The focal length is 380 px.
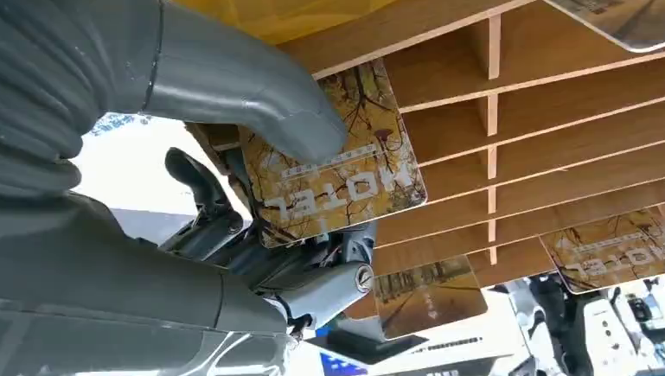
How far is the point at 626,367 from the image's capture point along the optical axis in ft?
5.392

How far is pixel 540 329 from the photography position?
170.2cm

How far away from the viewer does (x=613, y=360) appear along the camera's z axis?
5.398ft

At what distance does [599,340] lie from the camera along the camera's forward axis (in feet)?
5.485
